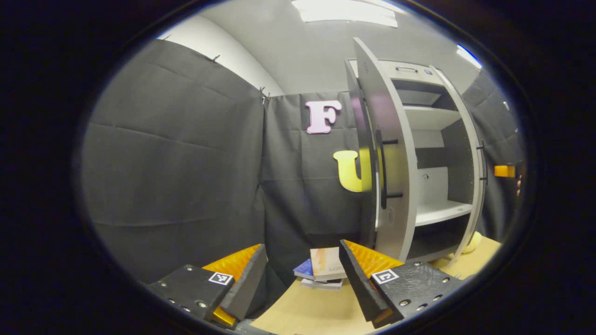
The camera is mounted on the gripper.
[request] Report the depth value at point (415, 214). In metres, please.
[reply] approx. 0.182 m
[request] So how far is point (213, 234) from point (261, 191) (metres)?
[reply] approx. 0.514 m
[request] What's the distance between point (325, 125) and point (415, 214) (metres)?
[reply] approx. 1.034 m
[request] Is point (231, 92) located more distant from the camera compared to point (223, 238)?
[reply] yep
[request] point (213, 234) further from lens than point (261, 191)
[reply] nope
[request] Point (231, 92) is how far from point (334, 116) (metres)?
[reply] approx. 0.801 m
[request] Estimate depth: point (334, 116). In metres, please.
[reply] approx. 1.083 m
